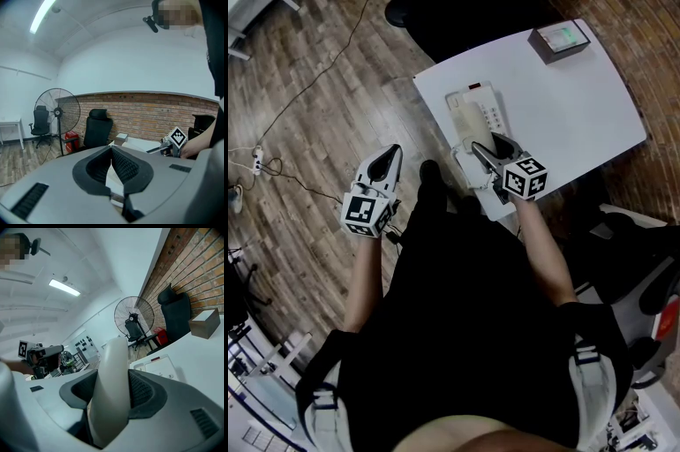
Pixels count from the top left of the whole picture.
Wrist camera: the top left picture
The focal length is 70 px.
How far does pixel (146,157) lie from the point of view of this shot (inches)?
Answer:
2.7 in
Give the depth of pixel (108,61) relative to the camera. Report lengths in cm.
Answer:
99.5 cm
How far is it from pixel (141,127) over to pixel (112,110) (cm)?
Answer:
53.2 cm
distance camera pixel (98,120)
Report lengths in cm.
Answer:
107.2 cm
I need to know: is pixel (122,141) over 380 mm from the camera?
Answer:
yes
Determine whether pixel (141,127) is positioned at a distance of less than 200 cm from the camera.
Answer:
yes
